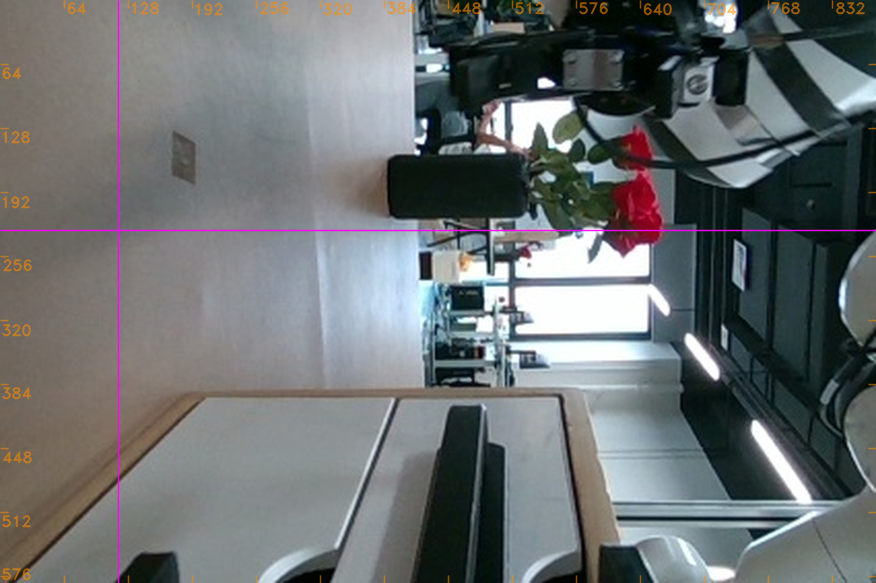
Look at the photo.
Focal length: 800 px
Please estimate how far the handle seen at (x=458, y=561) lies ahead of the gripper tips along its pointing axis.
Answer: I'd say 1.7 in.
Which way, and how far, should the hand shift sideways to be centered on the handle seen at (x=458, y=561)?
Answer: Maybe 0.6 in to the right.
